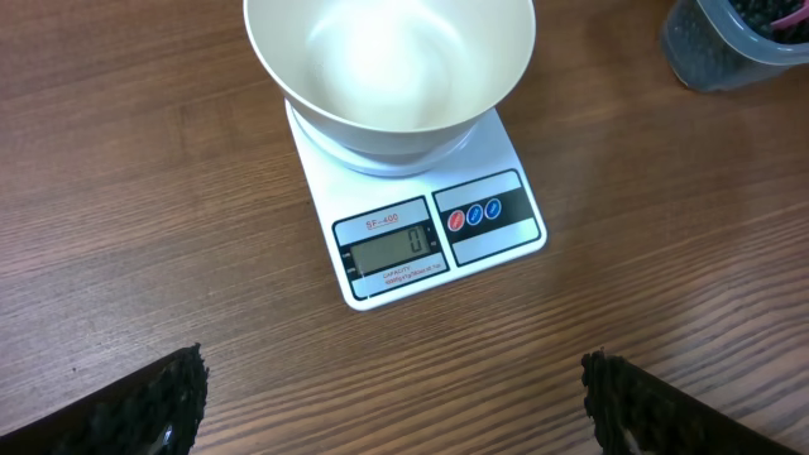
**Is the target, the scale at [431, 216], left or right of where the fingers are?**
Right.

**Teleop check — nudging the hand 20 inches forward, would it still be short of the white bowl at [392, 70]? (yes/no)**
No.

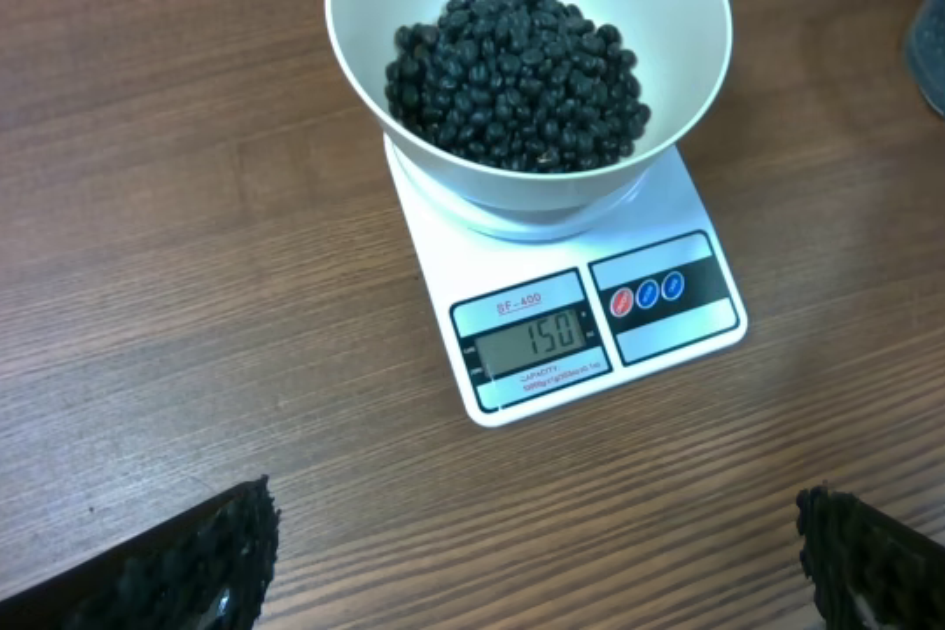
**Is the target, the white bowl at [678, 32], left or right of where the fingers are?**
Right.

**Teleop check — nudging the hand 20 inches forward, would it still be short of the scale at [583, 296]? (yes/no)**
No.

